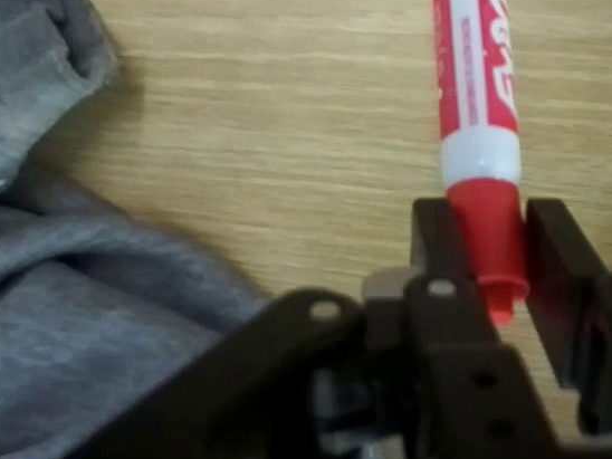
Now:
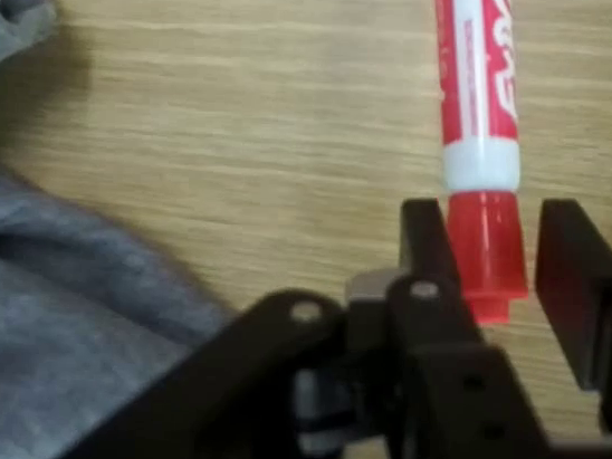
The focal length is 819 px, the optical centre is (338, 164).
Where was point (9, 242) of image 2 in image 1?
[91, 259]
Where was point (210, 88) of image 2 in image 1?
[250, 110]
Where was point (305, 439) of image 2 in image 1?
on the gripper
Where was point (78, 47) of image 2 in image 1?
[132, 75]
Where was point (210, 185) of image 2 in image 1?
[253, 195]
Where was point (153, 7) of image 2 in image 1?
[196, 38]
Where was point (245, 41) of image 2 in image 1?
[279, 69]
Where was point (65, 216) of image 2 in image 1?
[135, 234]
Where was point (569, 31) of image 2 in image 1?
[565, 59]
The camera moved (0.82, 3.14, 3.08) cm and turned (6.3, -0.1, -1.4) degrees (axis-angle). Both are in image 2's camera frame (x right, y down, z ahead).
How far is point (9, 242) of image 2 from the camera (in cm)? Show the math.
Same point in image 1: (91, 259)
Lens distortion: small
Without the rotation = (91, 259) rotated by (-6.3, 0.1, 1.4) degrees = (85, 346)
Parallax in y = 346 - 242 = 104 px
Pixels from centre = 346 - 164 = 182 px
Depth = (focal length * move down - pixels from centre * move ahead) / parallax = (819 * 3.14 - 182 * 3.08) / 104 = (2571.66 - 560.56) / 104 = 2011.1 / 104 = 19.3 cm
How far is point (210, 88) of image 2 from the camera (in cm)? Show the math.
Same point in image 1: (250, 110)
Lens distortion: small
Without the rotation = (250, 110) rotated by (-6.3, 0.1, 1.4) degrees = (252, 198)
Parallax in y = 198 - 88 = 110 px
Pixels from centre = 198 - 164 = 34 px
Depth = (focal length * move down - pixels from centre * move ahead) / parallax = (819 * 3.14 - 34 * 3.08) / 110 = (2571.66 - 104.72) / 110 = 2466.94 / 110 = 22.4 cm
